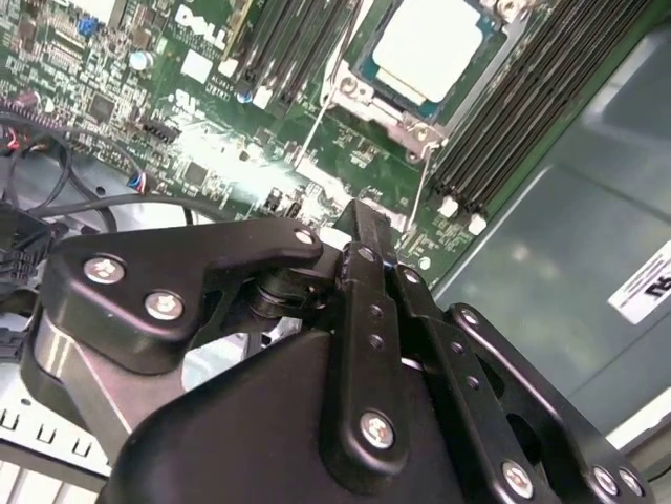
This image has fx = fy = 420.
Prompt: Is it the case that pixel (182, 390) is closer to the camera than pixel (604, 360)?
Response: Yes.

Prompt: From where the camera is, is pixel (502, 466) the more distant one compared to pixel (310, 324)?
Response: No.

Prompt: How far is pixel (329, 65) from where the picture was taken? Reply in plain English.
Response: Looks like 21.5 cm.

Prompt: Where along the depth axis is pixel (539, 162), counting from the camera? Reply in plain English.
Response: About 23.9 cm from the camera.

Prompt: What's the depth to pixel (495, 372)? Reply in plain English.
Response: The depth is 10.7 cm.

